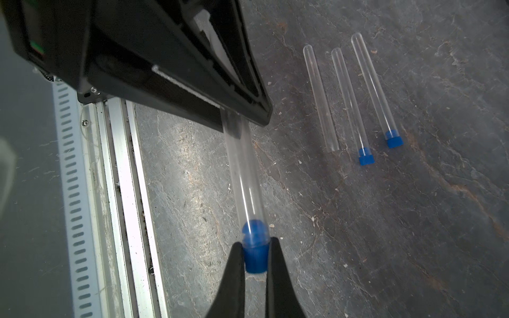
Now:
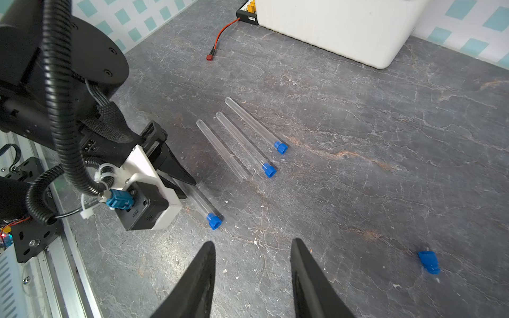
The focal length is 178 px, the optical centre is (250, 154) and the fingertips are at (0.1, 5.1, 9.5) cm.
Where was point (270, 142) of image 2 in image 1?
[383, 125]
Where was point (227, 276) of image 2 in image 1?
[272, 231]
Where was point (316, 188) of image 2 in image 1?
[405, 206]
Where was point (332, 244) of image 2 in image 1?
[390, 267]
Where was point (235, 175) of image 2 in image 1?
[323, 140]
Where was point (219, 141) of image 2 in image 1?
[321, 87]
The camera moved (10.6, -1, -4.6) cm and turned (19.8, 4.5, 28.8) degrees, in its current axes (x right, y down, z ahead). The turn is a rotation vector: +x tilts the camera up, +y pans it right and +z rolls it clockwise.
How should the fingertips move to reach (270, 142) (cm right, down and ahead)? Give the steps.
In image 1: (383, 125)
Lens distortion: small
With the camera's turn undone = (383, 125) rotated by (-19.8, -4.5, -28.8) degrees = (344, 133)
Parallax in x = 344 - 270 = 74 px
Pixels from centre = 344 - 250 = 94 px
Depth = (focal length * move right - pixels from centre * move ahead) / parallax = (178 * 10.6 - 94 * (-4.6)) / 74 = (1886.8 - (-432.4)) / 74 = 2319.2 / 74 = 31.3 cm
Right of the camera = (x - centre x) * depth / focal length = (270 - 250) * 31.3 / 178 = 3.5 cm
Down from the camera = (y - centre y) * depth / focal length = (142 - 154) * 31.3 / 178 = -2.1 cm
Offset = (right, down, depth) - fingertips = (3.5, -2.1, 31.3) - (0.1, 5.1, 9.5) = (3.4, -7.2, 21.8) cm
Between the fingers? no
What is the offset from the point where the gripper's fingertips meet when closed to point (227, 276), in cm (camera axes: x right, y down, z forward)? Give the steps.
In image 1: (272, 231)
Lens distortion: small
With the camera's turn undone = (272, 231) rotated by (-19.8, -4.5, -28.8) degrees = (321, 292)
Parallax in x = 321 - 227 = 94 px
Pixels from centre = 321 - 250 = 71 px
Depth = (focal length * move right - pixels from centre * move ahead) / parallax = (178 * 10.6 - 71 * (-4.6)) / 94 = (1886.8 - (-326.6)) / 94 = 2213.4 / 94 = 23.5 cm
Right of the camera ~ -3.1 cm
Down from the camera ~ 15.0 cm
Offset = (right, down, depth) - fingertips = (-3.1, 15.0, 23.5) - (0.1, 5.1, 9.5) = (-3.2, 9.9, 14.0) cm
Between the fingers? no
